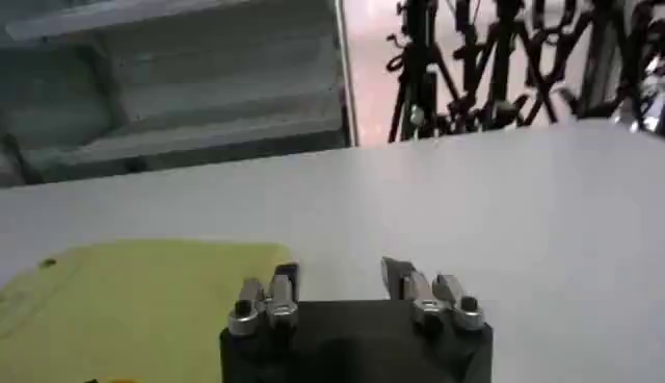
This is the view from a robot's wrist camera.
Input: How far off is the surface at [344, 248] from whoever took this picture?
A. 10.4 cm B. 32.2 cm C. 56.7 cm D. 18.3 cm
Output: B
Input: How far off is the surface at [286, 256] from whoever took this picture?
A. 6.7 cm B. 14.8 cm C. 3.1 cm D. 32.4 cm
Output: D
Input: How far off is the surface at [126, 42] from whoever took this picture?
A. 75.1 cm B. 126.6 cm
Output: B
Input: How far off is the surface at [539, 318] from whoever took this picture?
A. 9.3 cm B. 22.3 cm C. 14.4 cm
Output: B
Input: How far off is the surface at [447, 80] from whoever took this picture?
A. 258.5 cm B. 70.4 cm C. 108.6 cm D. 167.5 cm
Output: C
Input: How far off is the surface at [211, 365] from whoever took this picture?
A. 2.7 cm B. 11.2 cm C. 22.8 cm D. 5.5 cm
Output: C
